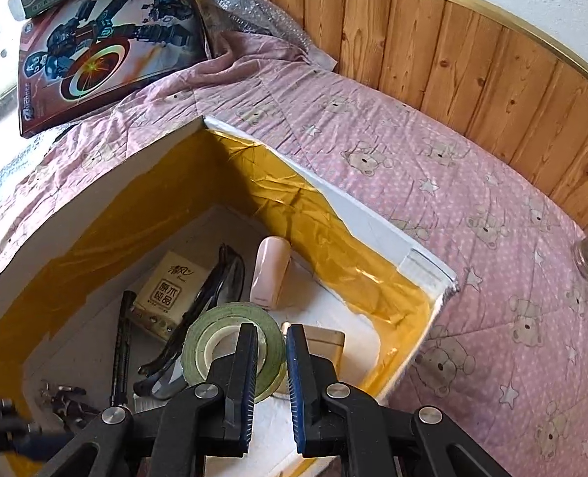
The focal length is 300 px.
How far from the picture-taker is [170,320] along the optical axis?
0.223 meters

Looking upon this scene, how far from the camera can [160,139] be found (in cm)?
20.9

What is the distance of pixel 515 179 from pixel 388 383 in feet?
1.386

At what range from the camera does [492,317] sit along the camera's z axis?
256 millimetres

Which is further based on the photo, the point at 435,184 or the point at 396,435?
the point at 435,184

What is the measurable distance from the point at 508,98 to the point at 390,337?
399mm

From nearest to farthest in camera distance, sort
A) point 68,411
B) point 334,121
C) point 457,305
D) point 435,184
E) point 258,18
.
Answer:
point 68,411 < point 457,305 < point 435,184 < point 334,121 < point 258,18

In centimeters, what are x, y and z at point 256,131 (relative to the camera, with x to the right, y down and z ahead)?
(-5.0, -14.9, 40.3)

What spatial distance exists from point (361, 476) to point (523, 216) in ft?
1.425

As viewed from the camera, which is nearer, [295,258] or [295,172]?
[295,172]

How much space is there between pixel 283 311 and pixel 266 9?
57.9cm

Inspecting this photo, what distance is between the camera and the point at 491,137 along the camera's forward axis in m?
0.398

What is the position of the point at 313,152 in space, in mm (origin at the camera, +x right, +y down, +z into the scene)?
(26, -112, 382)

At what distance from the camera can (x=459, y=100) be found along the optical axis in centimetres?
40.4

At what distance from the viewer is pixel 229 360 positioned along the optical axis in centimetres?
9.3

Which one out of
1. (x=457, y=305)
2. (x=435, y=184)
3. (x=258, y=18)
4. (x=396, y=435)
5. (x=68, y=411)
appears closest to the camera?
(x=396, y=435)

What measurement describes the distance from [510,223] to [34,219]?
661mm

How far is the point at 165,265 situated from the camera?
0.828ft

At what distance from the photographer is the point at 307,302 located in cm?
26.4

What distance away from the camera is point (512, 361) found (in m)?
0.228

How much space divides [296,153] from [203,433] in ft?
1.171

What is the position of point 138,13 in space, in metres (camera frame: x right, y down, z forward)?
(-0.301, -0.469, 0.428)

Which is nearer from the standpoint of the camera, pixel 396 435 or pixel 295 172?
pixel 396 435
